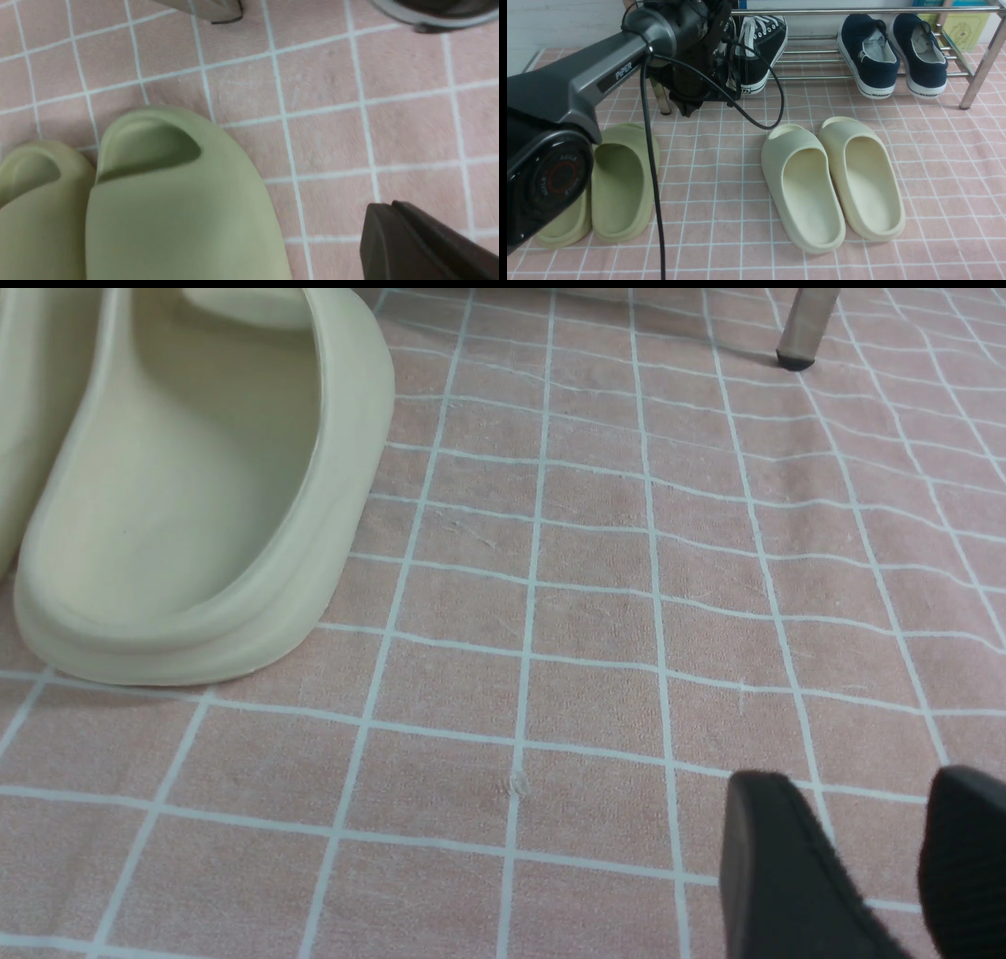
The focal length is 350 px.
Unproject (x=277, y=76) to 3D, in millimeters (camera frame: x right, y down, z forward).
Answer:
(16, -43, 222)

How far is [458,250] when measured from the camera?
88 millimetres

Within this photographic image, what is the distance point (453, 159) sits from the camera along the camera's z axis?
199 millimetres

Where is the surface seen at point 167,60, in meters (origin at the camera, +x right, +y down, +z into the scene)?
(-0.058, -0.057, 0.242)

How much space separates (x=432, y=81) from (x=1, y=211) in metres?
0.290

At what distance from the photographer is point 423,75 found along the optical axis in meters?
0.199

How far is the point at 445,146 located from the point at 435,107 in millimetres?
23

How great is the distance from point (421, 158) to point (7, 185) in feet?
0.958

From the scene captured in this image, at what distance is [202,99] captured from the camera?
9.36 inches

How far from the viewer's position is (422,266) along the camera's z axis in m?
0.085

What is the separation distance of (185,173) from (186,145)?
26 mm

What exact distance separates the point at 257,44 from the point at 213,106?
0.161ft

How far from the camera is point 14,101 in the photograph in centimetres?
28.3

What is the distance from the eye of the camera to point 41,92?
0.274 meters

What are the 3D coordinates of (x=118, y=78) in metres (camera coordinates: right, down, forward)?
(-0.096, -0.048, 0.255)

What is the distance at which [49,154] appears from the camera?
252mm

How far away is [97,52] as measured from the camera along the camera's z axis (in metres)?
0.257
